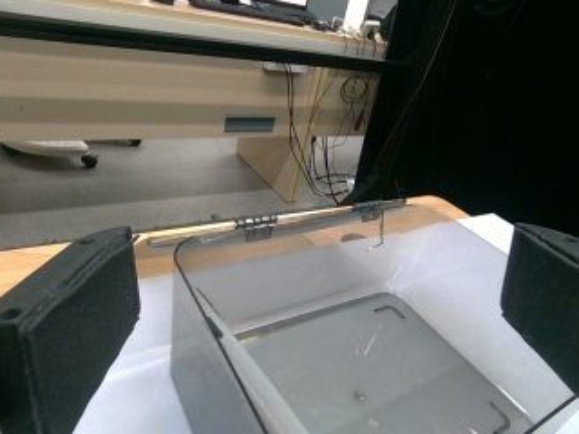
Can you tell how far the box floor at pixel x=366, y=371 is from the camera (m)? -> about 0.296 m
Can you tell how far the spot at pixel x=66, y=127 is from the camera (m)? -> about 1.185 m
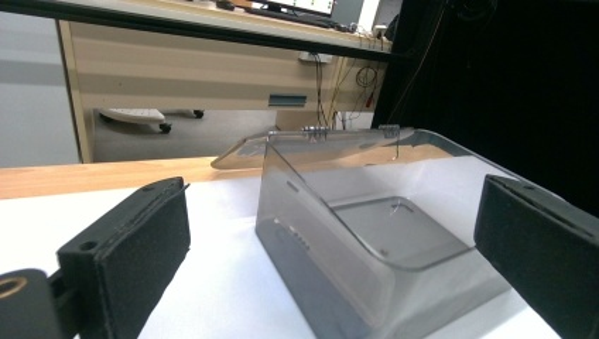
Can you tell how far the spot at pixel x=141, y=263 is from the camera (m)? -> about 0.067 m
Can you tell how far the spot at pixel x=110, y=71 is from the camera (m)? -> about 1.140 m
